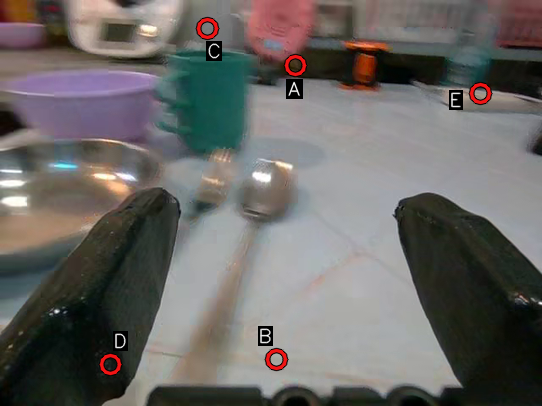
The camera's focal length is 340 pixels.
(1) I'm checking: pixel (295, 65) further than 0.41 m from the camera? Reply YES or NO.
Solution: YES
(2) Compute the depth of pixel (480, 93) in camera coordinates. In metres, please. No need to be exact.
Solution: 0.57
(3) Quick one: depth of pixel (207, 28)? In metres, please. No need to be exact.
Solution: 0.88
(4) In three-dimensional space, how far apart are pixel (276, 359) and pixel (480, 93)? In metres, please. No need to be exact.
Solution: 0.61
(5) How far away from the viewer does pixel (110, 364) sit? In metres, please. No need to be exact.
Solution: 0.06
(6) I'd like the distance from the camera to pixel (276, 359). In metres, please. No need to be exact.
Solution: 0.14
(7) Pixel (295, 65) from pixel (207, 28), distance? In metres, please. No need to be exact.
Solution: 0.31
